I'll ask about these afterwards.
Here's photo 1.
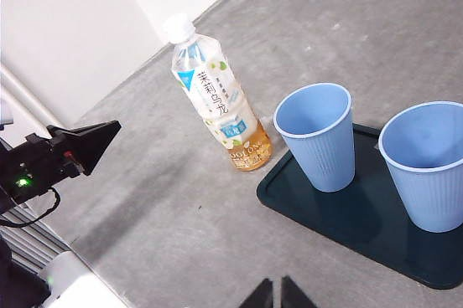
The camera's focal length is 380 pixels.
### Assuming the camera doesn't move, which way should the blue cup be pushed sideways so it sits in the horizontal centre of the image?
Left.

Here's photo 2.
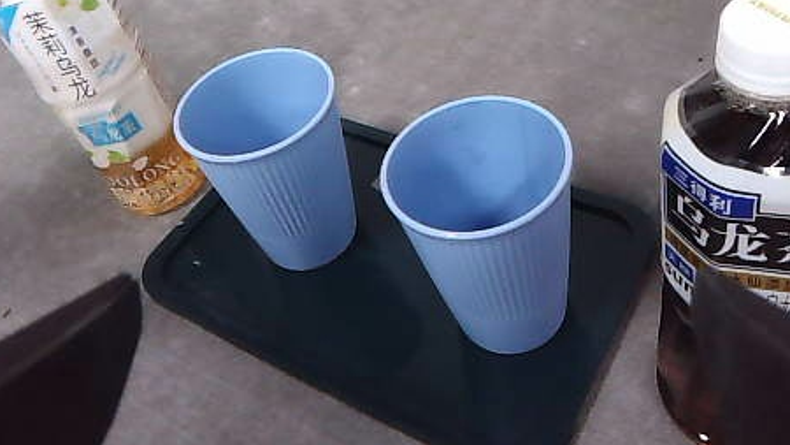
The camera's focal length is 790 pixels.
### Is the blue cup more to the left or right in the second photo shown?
Left.

